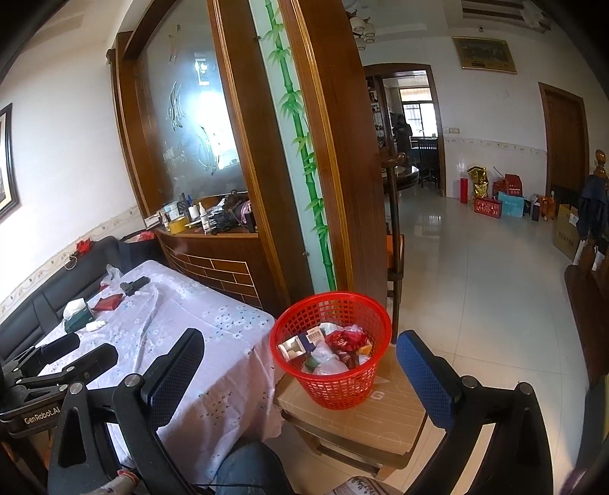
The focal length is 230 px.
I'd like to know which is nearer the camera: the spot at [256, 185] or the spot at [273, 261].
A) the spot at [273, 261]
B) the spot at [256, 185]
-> B
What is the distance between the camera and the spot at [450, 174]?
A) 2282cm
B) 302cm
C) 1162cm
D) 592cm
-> B
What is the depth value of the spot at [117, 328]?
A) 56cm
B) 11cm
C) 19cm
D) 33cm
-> A
